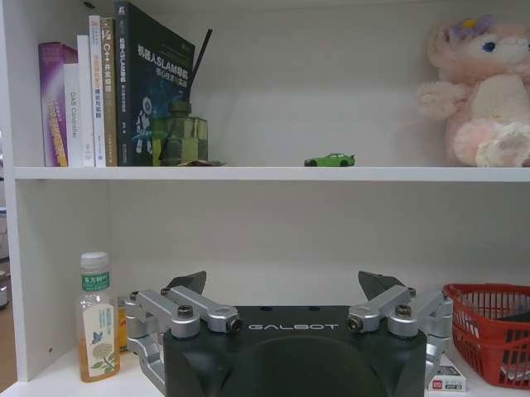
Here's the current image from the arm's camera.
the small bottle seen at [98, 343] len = 20.9 cm
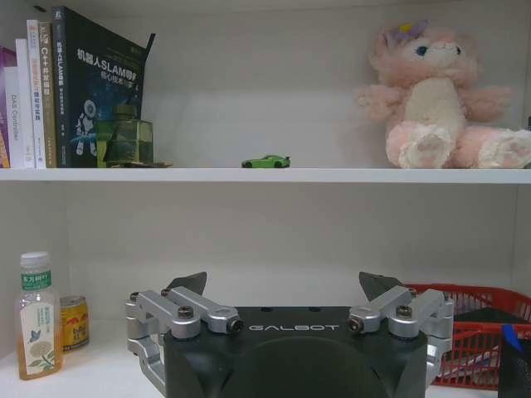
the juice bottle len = 20.6 cm
